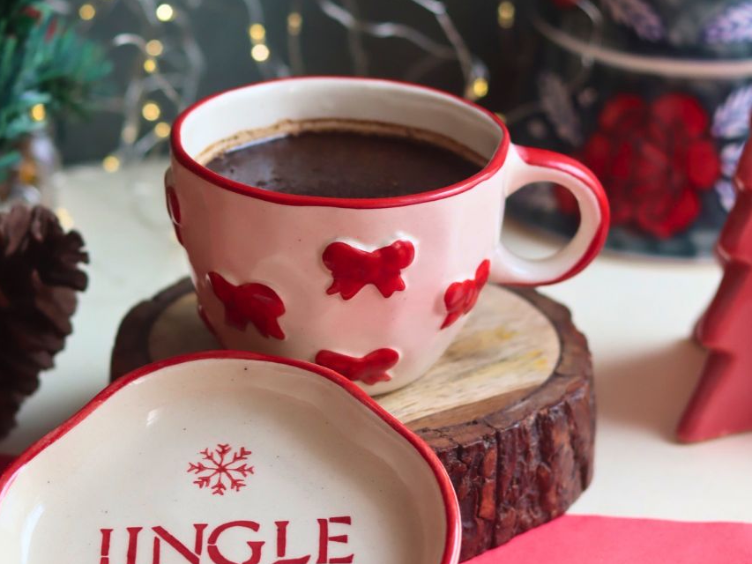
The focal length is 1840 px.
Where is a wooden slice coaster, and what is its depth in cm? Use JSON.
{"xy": [459, 401], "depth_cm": 56.3}
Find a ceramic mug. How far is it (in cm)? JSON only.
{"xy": [358, 247], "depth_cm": 52.9}
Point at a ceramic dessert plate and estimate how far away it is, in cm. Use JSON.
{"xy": [218, 548], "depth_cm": 50.9}
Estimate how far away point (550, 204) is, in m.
0.740
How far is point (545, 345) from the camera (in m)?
0.591
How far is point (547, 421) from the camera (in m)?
0.558
